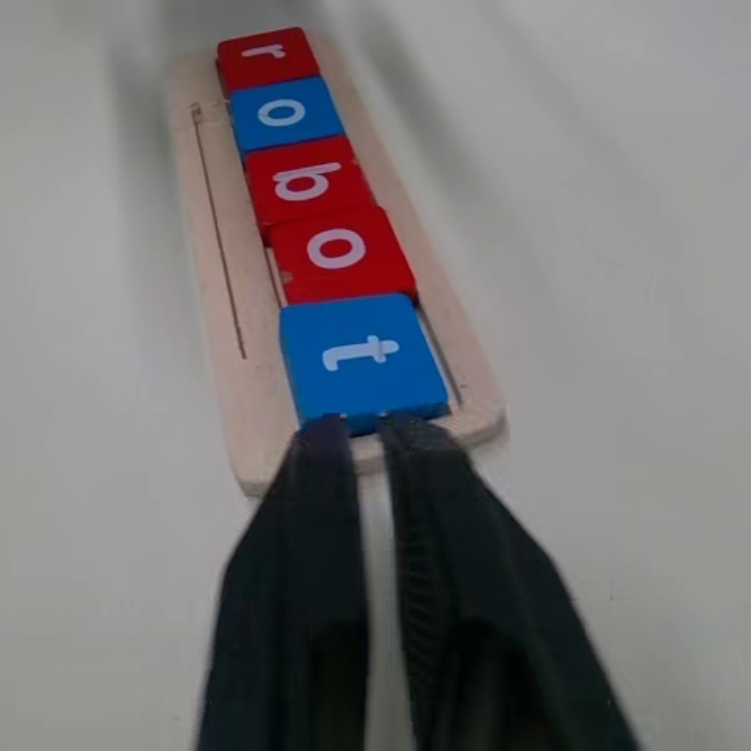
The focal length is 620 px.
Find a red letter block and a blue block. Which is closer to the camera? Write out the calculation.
Red letter block: at (315, 179), depth ≈ 15.5 cm
Blue block: at (360, 363), depth ≈ 11.9 cm
Comparison: 11.9 < 15.5
Closer: blue block
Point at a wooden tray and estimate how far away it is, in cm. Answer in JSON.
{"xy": [235, 266], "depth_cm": 14.6}
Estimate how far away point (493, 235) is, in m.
0.154
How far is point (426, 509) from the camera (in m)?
0.070
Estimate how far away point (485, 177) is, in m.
0.167
